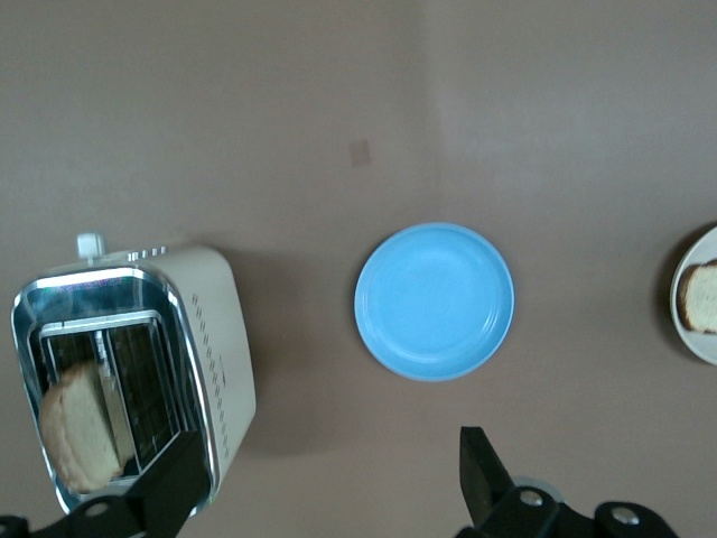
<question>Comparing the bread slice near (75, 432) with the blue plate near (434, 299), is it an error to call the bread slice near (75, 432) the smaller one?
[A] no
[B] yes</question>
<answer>[A]</answer>
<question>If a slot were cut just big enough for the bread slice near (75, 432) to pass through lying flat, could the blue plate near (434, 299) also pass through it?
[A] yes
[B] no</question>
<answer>[B]</answer>
